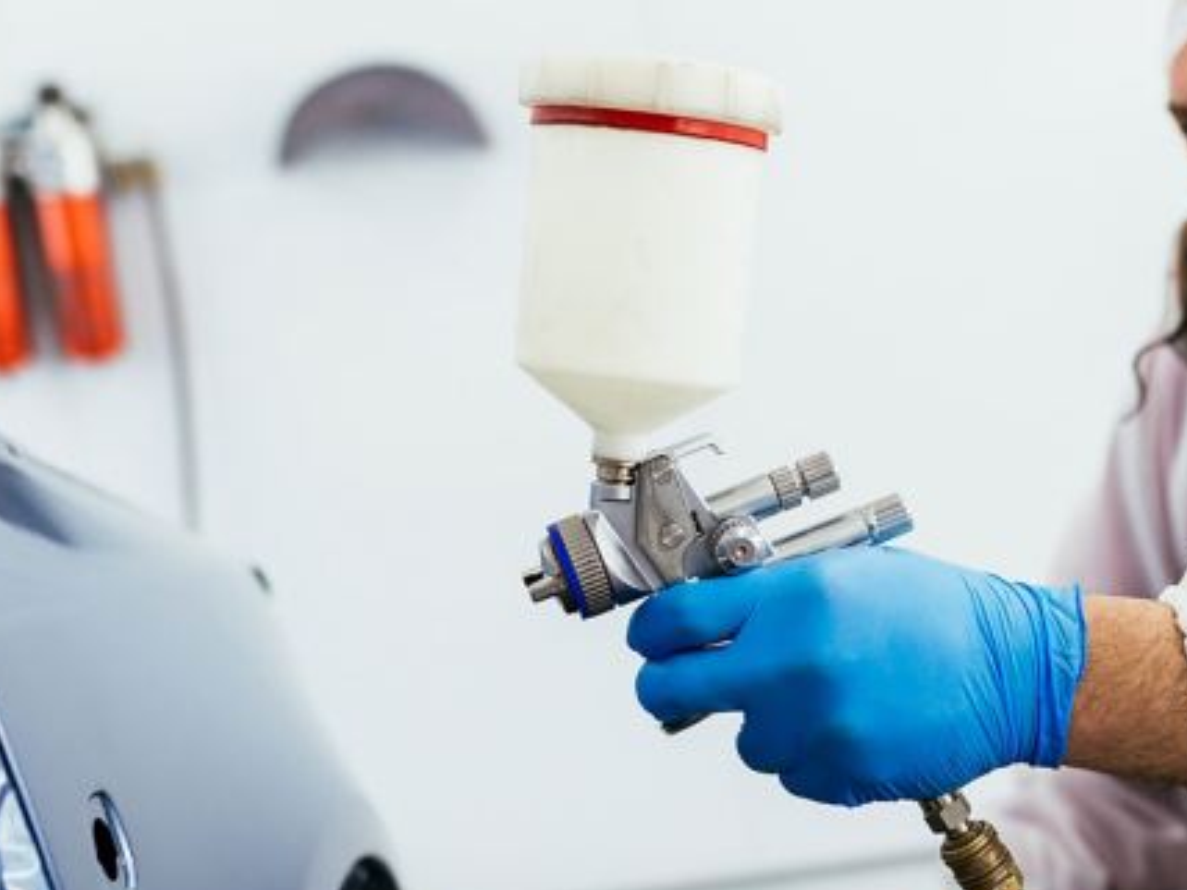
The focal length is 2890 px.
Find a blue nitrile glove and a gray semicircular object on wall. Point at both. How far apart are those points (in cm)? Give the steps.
Blue nitrile glove: pixel (872, 669), depth ≈ 111.1 cm
Gray semicircular object on wall: pixel (378, 112), depth ≈ 236.7 cm
Offset across the image ≈ 62.8 cm
Depth offset = 236.7 - 111.1 = 125.6 cm
Distance = √(offset across the image² + depth offset²) = √(62.8² + 125.6²) = 140.4 cm
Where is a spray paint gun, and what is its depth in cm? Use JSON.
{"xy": [675, 359], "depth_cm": 103.3}
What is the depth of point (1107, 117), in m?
2.473
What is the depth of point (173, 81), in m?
2.367
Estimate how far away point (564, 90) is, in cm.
101.0
